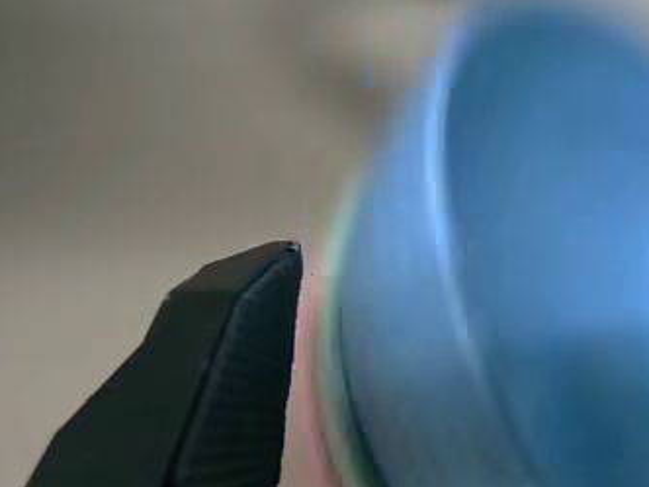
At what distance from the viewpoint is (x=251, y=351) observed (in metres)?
0.080

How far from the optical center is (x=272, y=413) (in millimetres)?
90

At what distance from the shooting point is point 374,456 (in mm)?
134

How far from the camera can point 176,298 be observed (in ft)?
0.270

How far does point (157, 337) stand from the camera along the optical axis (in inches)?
2.98

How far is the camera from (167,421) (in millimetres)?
66
